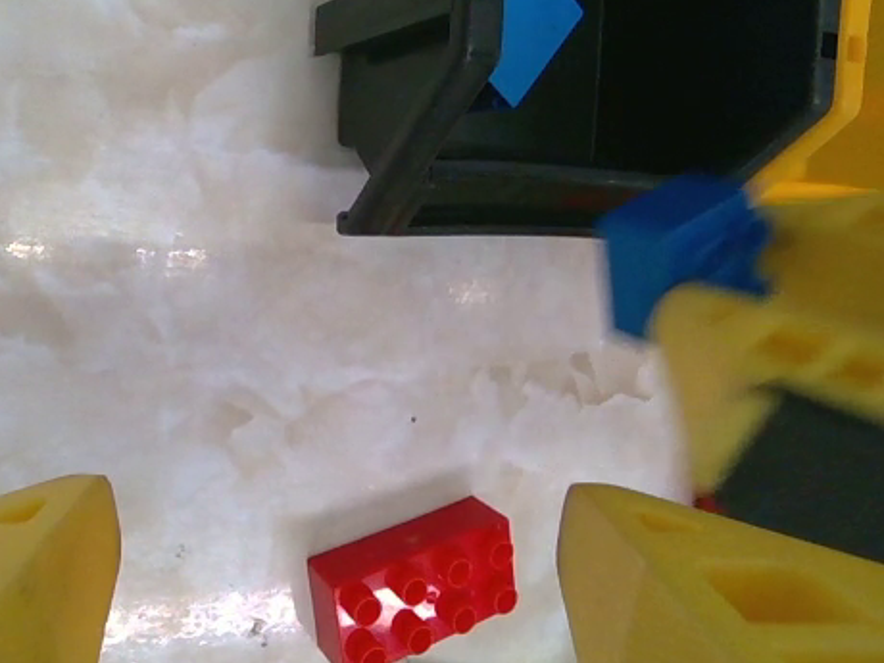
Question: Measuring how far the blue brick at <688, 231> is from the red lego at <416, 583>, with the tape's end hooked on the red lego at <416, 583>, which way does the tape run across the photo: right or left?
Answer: Right.

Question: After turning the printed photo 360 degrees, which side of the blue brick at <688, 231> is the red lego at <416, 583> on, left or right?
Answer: Left.

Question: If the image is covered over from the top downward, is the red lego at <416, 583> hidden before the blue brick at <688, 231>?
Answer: No.

